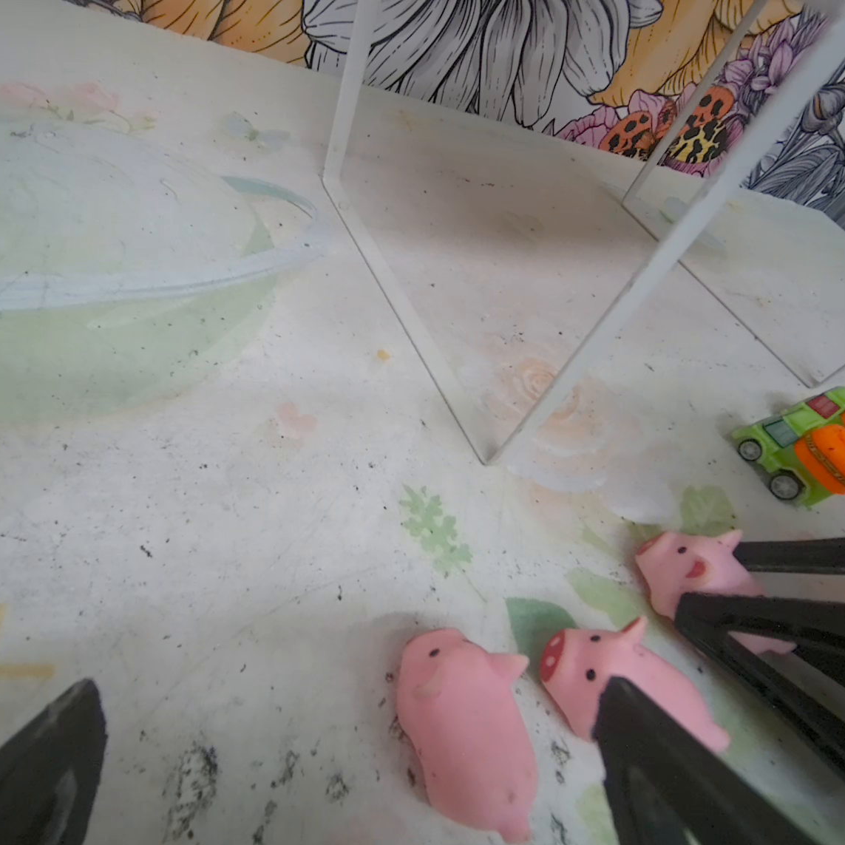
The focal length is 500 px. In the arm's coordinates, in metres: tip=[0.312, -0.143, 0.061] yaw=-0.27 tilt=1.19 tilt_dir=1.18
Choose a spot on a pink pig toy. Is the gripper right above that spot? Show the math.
Pink pig toy: at (457, 710)
Going straight down, the gripper lands at: (296, 764)
Gap right in the image ≈ 0.036 m
Gap up in the image ≈ 0.009 m
Image right, in the arm's axes = (cos(yaw), sin(yaw)) = (cos(-0.27), sin(-0.27)) = (0.964, -0.267)
Image up, in the arm's axes = (-sin(yaw), cos(yaw)) = (0.267, 0.964)
Move = gap right × image right + gap up × image up = 0.036 × (0.964, -0.267) + 0.009 × (0.267, 0.964) = (0.037, -0.001) m
Goal = tip + move = (0.312, -0.143) + (0.037, -0.001) = (0.349, -0.144) m
Length of the move = √(0.037² + (-0.001)²) = 0.037 m
Lined up (within 0.02 m)? 0.037 ≥ 0.02, so no
